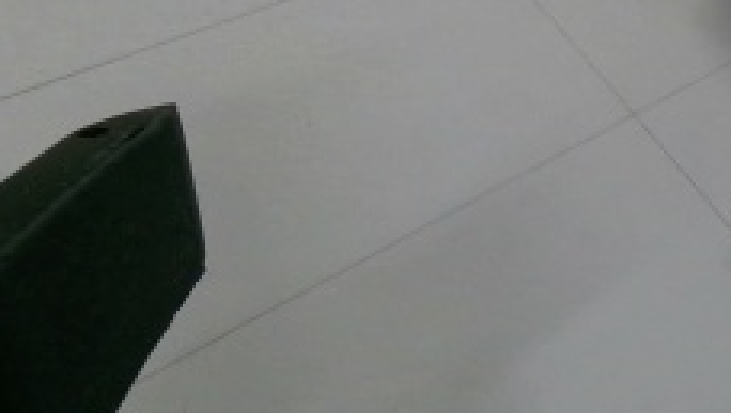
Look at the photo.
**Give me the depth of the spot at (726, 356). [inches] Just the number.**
7.1

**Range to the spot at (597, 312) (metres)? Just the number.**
0.187

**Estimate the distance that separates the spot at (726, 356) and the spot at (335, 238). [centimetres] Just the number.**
11.4

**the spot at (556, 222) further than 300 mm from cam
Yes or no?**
no

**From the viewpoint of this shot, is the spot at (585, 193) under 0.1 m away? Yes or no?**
no

